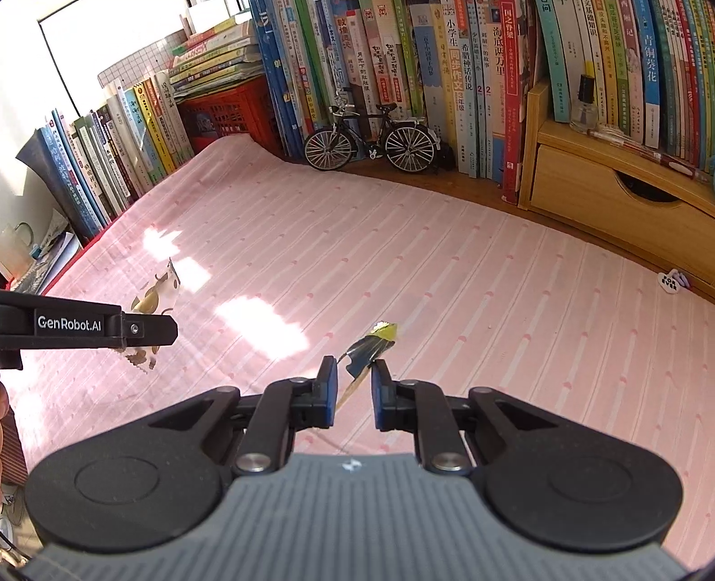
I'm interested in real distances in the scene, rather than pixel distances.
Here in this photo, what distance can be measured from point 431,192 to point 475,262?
11.7cm

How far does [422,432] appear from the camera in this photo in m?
0.068

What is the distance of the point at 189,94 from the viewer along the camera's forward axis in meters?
0.473

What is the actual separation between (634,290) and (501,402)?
25.8 cm

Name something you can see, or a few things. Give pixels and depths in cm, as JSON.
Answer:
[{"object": "green wrapper", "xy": [372, 346], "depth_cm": 14.6}]

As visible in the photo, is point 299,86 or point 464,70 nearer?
point 464,70

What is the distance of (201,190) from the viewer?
454mm

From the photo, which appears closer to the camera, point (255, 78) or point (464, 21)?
point (464, 21)

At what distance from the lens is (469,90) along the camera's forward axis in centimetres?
29.6

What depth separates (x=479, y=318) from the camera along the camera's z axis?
248mm

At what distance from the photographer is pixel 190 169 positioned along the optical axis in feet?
1.470

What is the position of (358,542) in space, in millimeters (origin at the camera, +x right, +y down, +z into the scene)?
(0, 36, 39)

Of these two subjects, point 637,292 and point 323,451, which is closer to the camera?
point 323,451

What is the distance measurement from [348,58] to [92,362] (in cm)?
47.2

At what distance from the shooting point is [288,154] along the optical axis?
493 millimetres

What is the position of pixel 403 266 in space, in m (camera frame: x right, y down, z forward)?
(0.041, -0.021, 0.297)

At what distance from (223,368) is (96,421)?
16.1cm

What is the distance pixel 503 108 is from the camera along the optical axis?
0.291 metres
